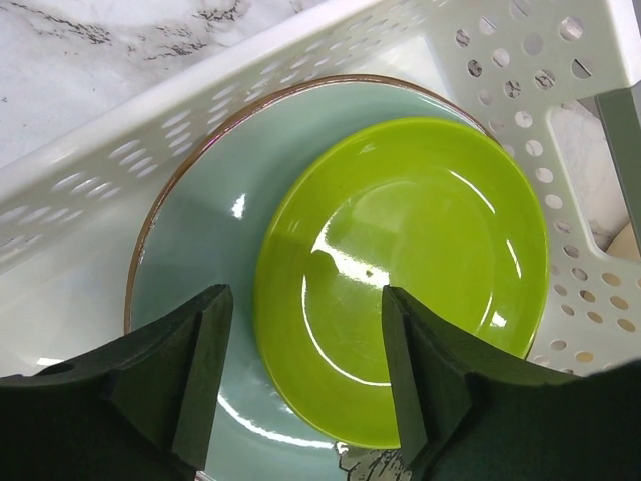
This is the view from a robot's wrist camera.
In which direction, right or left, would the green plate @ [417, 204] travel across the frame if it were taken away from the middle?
Right.
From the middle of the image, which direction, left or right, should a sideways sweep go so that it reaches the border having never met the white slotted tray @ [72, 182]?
Right.
